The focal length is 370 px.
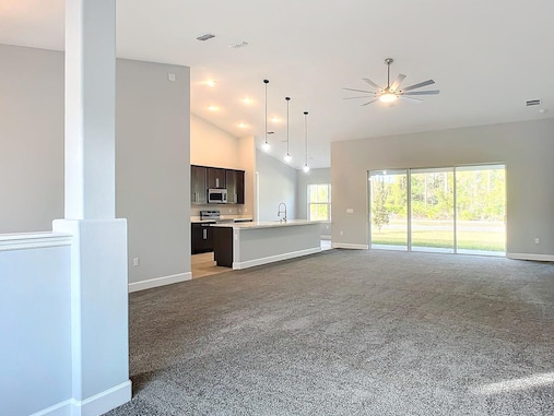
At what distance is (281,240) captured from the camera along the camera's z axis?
835cm

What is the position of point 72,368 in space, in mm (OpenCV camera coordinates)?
(-1219, 957, 2222)

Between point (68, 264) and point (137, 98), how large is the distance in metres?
3.91

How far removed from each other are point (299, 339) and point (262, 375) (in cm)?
79

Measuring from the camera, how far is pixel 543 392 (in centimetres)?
244

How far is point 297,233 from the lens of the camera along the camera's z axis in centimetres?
892

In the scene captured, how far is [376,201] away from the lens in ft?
33.6

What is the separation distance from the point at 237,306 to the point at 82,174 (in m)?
2.82

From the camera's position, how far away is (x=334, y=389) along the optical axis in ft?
8.19

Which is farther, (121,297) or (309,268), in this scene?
(309,268)

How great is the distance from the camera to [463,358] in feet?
9.80

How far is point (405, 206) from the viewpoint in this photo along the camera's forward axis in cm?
979

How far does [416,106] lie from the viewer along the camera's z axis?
7.97m

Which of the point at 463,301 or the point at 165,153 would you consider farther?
the point at 165,153

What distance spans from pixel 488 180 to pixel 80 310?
29.8 feet

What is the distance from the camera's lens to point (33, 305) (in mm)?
2071

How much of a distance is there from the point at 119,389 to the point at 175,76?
16.1 feet

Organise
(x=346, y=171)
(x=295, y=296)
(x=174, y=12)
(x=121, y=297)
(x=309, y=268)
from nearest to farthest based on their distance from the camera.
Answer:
(x=121, y=297), (x=174, y=12), (x=295, y=296), (x=309, y=268), (x=346, y=171)

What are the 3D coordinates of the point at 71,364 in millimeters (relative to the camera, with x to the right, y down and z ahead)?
(-1226, 932, 2224)

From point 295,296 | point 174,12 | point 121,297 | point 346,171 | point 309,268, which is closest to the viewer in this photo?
point 121,297

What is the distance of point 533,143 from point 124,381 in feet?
29.9

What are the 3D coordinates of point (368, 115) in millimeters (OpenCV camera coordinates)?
(2181, -2209, 8726)

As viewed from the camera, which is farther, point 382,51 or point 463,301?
point 382,51
